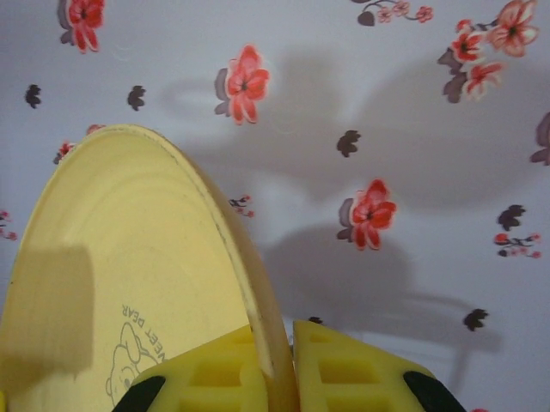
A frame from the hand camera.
From the viewpoint of this photo, pixel (x=32, y=195) is 65.0 cm away.
Comparing how far pixel (x=66, y=25) and pixel (x=93, y=275) are from the camera, the farther is pixel (x=66, y=25).
Between pixel (x=216, y=162) and pixel (x=280, y=384), the one more in the foreground is pixel (x=280, y=384).
Measured in 3D, the distance from pixel (x=280, y=384) to pixel (x=288, y=37) is 51.9 cm.
The distance from the camera to pixel (x=33, y=142) is 62.0 cm.
The camera sees pixel (x=288, y=37) at a depth of 49.7 cm.
Pixel (x=32, y=195) and pixel (x=33, y=142) sit about 10.6 cm from each other.
